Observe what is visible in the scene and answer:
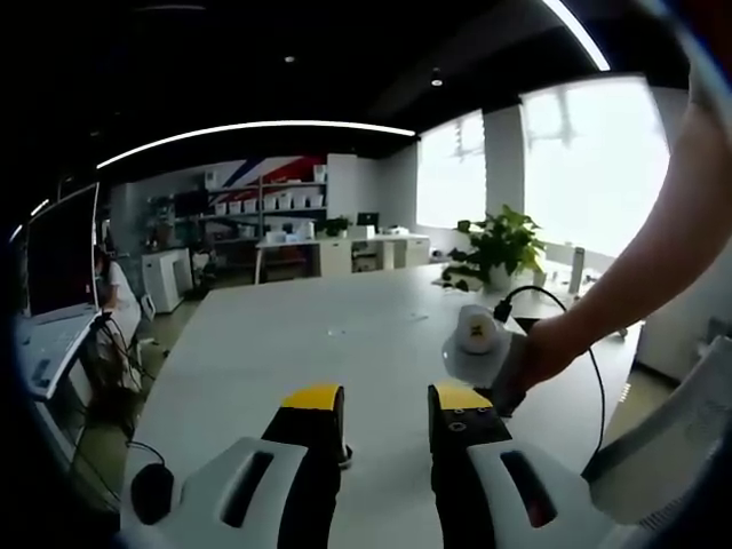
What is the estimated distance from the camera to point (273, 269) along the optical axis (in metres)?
4.51

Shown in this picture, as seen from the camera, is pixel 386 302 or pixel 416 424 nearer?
pixel 416 424

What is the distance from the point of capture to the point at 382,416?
0.34 metres

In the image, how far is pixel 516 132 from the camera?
92.32 inches

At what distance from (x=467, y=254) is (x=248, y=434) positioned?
37.17 inches

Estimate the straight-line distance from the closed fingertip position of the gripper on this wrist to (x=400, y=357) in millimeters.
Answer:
415

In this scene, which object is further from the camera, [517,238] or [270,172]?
[270,172]

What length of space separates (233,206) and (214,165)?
1335 mm

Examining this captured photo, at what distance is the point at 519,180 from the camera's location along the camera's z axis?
247.0cm

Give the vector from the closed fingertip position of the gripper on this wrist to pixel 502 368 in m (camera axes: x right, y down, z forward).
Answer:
(0.113, 0.034, 0.070)

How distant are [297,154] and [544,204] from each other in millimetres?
5669

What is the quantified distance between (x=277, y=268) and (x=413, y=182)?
3390mm

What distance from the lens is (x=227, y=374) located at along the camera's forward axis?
0.40m

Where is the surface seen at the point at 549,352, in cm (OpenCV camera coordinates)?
(16.1, 7.2, 18.6)

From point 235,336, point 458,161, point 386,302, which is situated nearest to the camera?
point 235,336

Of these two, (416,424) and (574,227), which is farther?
(574,227)

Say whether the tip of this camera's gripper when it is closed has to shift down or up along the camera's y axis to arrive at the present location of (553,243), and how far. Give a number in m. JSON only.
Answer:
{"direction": "up", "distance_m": 0.446}

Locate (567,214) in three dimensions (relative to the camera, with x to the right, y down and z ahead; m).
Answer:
(1.997, -0.691, 1.990)

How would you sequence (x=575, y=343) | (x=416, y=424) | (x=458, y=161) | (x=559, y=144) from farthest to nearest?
1. (x=458, y=161)
2. (x=559, y=144)
3. (x=416, y=424)
4. (x=575, y=343)

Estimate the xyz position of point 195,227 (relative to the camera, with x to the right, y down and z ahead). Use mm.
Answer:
(-3525, -958, 3425)

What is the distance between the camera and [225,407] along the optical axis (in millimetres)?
311

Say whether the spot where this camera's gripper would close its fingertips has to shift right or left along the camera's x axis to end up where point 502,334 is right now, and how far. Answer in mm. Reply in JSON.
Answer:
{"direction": "right", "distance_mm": 108}

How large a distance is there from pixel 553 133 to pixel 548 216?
1038 mm

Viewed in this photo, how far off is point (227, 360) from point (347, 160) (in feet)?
20.87

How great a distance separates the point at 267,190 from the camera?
5264 mm

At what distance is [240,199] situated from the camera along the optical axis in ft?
16.71

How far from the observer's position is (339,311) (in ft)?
2.52
